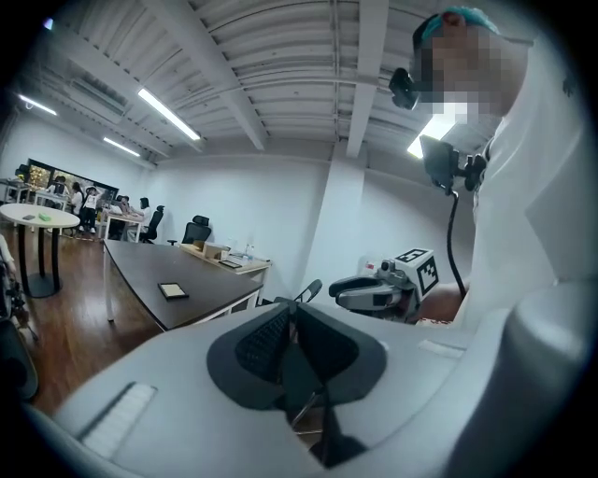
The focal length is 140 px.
Seen from the camera, the spot at pixel (279,151) lies at a depth of 2.2 m.
The spot at pixel (354,176) and the spot at pixel (246,158) differ in depth, and the closer of them is the spot at pixel (354,176).
The spot at pixel (296,201) has a depth from the camera of 2.1 m.
Going straight from the spot at pixel (192,262) to the spot at pixel (354,176) covers 2.1 m.
The camera depth at the spot at pixel (192,262) is 1.0 m.
Along the camera's viewing axis, the spot at pixel (323,122) is 1.7 m out.
